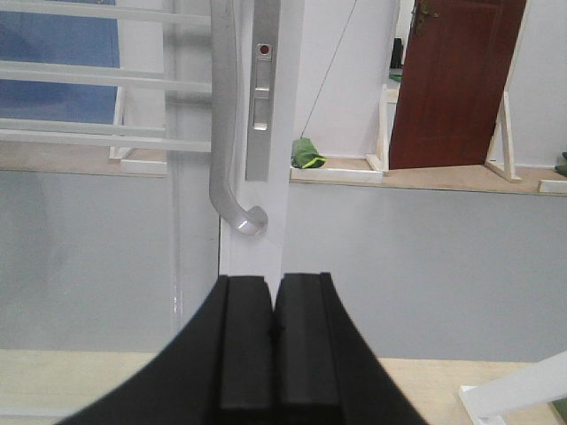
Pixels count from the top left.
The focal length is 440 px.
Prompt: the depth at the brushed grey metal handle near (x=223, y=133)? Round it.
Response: 43 centimetres.

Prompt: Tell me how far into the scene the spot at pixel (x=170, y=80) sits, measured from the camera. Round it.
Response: 47 centimetres.

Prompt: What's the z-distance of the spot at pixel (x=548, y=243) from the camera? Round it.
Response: 222 centimetres.

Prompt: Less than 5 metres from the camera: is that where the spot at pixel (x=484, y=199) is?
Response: Yes.

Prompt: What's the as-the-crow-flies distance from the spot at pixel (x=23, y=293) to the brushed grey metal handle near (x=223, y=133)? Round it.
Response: 39 centimetres.

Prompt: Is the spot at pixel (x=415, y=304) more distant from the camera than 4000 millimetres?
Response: No.

